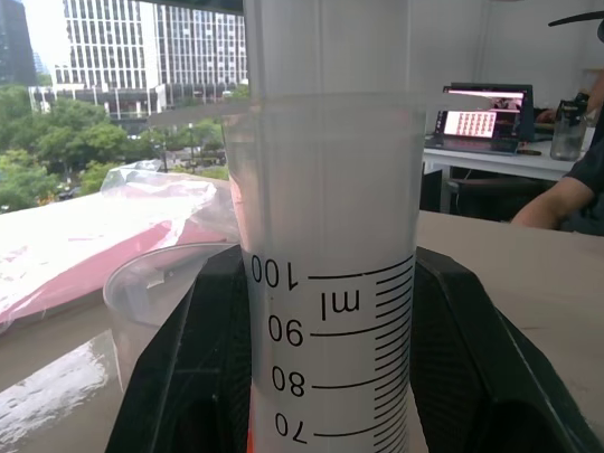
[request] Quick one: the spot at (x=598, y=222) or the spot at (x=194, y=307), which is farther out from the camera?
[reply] The spot at (x=598, y=222).
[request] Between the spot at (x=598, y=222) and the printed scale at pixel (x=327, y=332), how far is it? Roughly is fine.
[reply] 103 centimetres.
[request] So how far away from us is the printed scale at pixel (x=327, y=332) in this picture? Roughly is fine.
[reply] 7 centimetres.
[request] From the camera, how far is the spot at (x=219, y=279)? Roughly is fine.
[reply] 8 centimetres.
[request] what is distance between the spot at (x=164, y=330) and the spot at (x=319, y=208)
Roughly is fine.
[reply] 3 centimetres.
